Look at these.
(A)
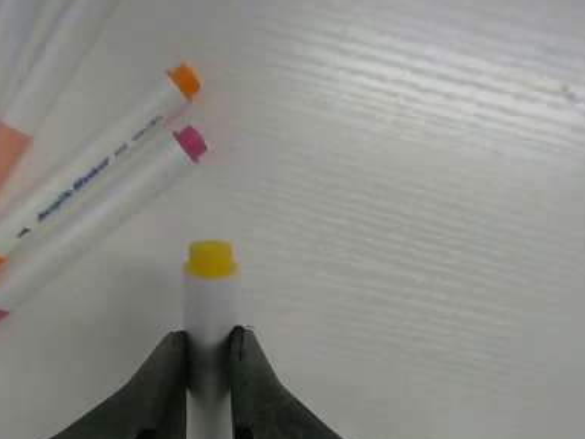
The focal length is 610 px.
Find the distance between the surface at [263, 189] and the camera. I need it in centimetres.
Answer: 20.5 cm
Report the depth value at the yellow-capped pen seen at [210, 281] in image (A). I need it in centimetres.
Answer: 13.2 cm
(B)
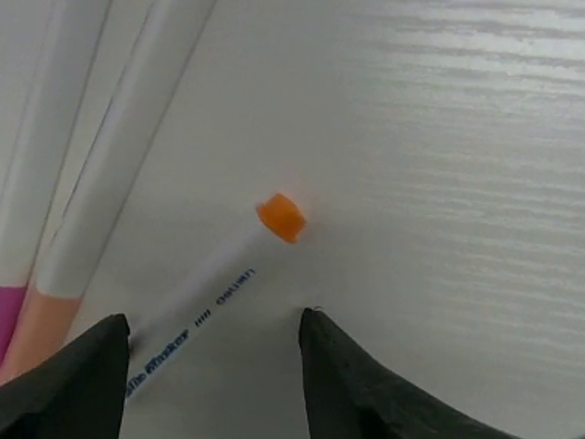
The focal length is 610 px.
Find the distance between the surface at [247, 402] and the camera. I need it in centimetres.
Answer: 15.0 cm
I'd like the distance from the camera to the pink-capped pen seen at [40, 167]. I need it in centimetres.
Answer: 14.8 cm
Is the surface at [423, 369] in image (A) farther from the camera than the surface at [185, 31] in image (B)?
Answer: Yes
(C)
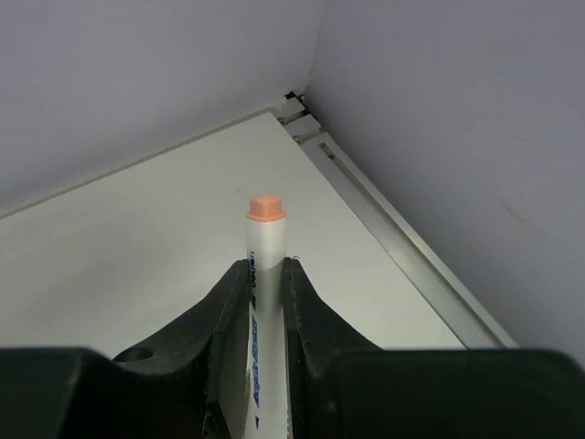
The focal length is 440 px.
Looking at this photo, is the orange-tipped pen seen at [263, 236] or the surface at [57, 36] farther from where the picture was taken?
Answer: The surface at [57, 36]
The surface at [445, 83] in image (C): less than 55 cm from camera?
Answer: Yes
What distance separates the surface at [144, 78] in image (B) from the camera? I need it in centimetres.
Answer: 14.0 cm
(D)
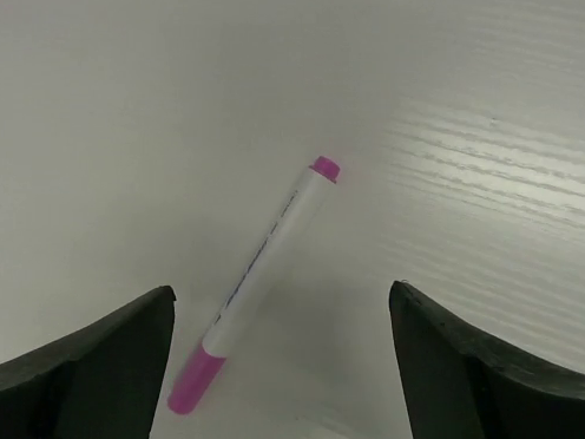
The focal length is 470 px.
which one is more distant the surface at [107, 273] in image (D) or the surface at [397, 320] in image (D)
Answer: The surface at [107, 273] in image (D)
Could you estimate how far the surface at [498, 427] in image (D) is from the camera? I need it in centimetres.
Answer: 6.9 cm
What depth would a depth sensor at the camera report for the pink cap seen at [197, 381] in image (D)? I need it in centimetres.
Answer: 18.9 cm
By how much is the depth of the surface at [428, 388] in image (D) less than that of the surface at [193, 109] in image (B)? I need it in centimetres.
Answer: 4.0 cm
